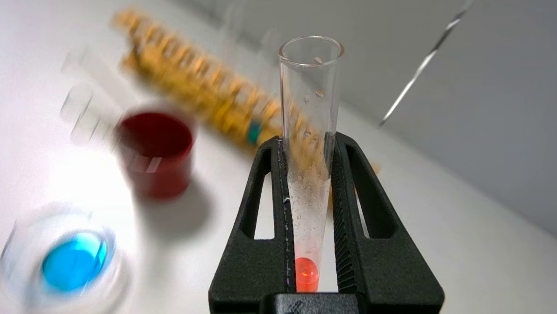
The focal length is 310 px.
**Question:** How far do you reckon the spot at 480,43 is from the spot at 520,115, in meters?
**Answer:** roughly 0.12 m

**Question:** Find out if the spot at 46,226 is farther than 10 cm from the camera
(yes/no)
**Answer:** yes

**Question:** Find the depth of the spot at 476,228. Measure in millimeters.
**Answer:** roughly 457 mm

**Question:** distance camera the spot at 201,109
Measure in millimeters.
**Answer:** roughly 450 mm

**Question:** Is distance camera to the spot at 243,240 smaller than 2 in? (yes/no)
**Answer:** no

